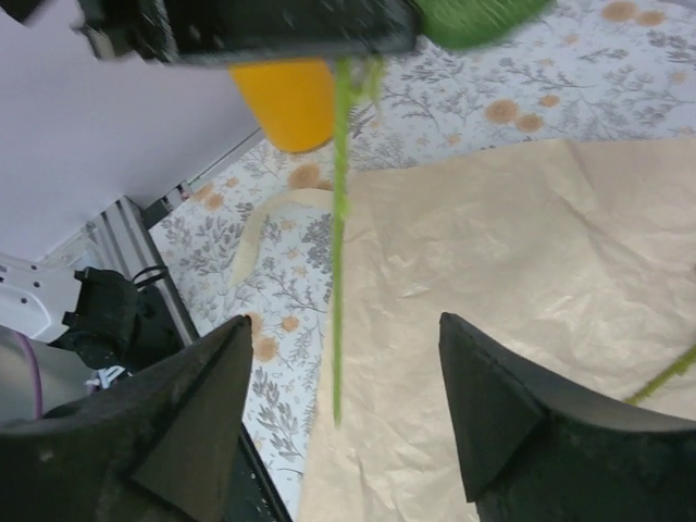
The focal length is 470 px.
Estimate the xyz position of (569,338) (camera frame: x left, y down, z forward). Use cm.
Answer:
(-20.0, 7.0, 42.3)

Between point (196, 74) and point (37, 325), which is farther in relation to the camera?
point (196, 74)

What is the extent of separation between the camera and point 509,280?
18.47 inches

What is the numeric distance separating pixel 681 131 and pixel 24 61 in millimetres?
759

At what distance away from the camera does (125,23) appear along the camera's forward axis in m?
0.15

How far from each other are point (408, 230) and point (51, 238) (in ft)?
1.93

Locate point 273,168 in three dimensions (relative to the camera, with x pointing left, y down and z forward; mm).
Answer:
(106, -132, 671)

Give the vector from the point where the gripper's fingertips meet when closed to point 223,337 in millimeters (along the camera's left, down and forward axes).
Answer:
(31, 0, -30)

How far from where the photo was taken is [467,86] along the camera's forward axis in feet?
2.03

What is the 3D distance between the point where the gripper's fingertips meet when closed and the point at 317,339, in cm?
37.2

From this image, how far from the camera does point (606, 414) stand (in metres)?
0.07

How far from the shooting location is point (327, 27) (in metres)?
0.14

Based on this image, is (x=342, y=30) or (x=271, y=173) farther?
(x=271, y=173)

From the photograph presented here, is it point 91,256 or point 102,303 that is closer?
point 102,303

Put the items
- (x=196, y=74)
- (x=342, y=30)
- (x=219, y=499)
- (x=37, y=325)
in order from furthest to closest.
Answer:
(x=196, y=74) → (x=37, y=325) → (x=342, y=30) → (x=219, y=499)

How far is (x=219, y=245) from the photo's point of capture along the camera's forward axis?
0.64 metres

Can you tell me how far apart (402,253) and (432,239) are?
0.116 feet

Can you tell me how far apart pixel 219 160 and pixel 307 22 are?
25.29 inches

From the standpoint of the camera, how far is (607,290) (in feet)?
1.40

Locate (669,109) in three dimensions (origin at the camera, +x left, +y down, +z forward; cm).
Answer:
(-34.5, -16.2, 50.1)

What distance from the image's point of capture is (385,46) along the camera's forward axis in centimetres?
14.2

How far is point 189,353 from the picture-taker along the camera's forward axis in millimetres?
107

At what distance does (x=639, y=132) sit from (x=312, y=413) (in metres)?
0.46

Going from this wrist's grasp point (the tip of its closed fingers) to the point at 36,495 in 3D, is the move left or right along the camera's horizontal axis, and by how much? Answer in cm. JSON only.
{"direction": "left", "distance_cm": 3.4}

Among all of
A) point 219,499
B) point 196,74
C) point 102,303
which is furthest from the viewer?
point 196,74

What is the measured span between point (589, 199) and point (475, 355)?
1.410 feet

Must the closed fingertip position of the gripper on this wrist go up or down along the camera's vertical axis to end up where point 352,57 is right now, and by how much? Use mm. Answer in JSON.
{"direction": "up", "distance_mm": 84}
